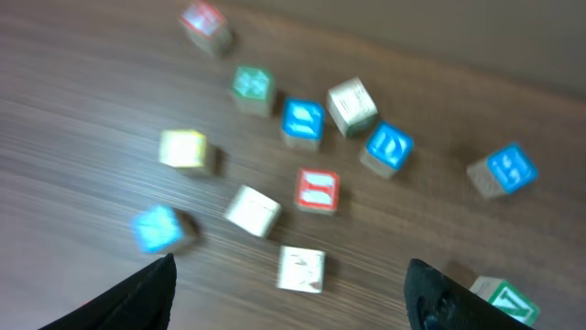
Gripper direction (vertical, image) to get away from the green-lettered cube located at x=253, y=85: down.
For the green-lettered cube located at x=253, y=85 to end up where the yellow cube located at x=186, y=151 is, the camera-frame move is 5.5 centimeters to the left, 6.0 centimeters down and 1.4 centimeters back.
